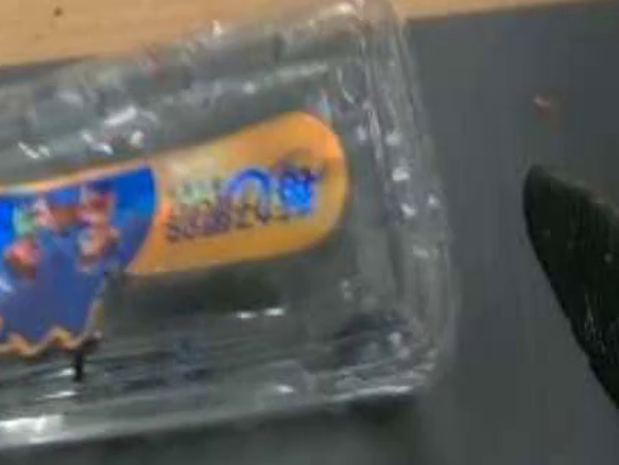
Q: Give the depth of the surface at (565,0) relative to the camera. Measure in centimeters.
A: 29.5 centimeters
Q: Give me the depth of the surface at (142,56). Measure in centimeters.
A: 32.2 centimeters
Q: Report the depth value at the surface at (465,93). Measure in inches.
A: 10.8 inches
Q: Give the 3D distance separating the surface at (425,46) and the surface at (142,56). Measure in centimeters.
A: 12.9 centimeters
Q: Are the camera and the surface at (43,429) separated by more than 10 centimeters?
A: yes
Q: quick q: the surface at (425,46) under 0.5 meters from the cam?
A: yes
